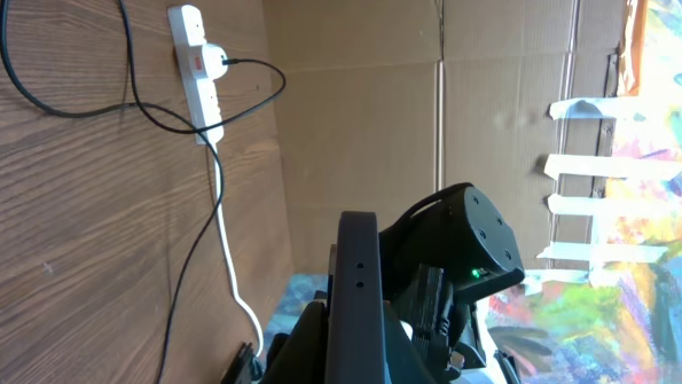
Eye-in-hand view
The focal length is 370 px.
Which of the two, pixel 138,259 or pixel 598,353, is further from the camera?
pixel 598,353
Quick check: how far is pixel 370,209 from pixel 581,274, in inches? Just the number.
23.7
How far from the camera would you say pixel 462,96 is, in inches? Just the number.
36.1
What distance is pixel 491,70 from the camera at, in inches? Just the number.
35.0
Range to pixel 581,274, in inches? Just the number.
40.1
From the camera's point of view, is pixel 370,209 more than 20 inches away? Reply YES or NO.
YES
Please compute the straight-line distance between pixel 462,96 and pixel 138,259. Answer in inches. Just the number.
30.8
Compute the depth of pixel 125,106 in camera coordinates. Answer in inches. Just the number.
17.4
